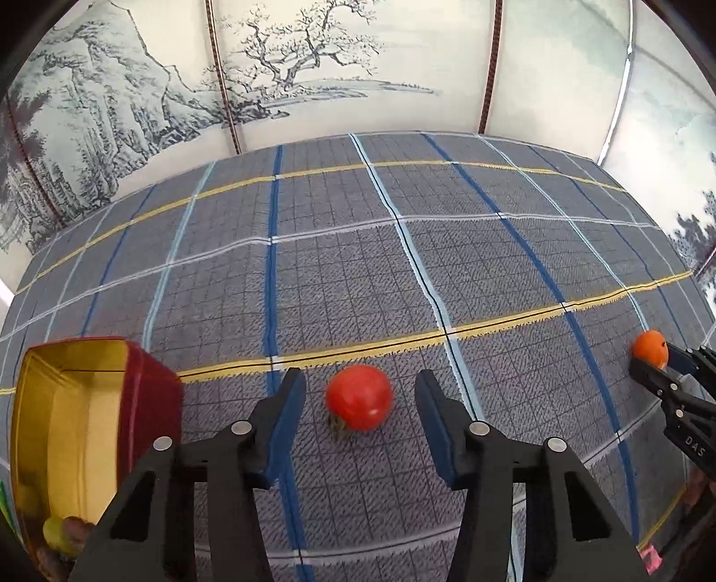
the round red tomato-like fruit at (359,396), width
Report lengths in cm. 3.2 centimetres.
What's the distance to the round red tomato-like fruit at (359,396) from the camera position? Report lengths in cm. 11.4 centimetres.
